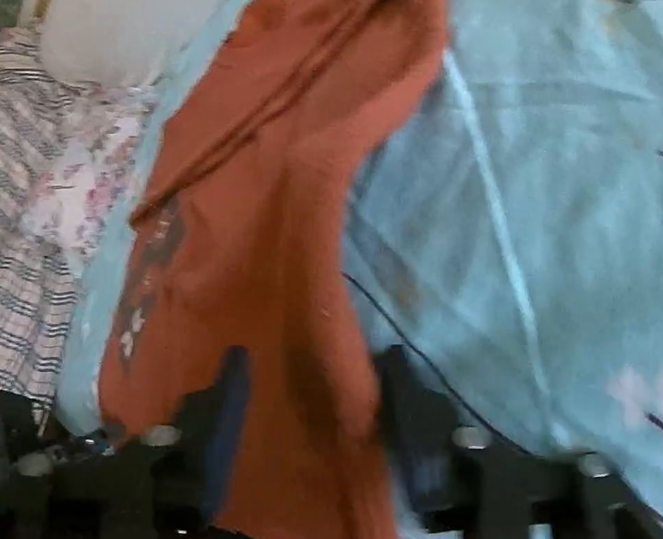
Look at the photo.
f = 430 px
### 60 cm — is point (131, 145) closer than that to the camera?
no

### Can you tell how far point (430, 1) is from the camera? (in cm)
18.3

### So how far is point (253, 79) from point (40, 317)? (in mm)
633

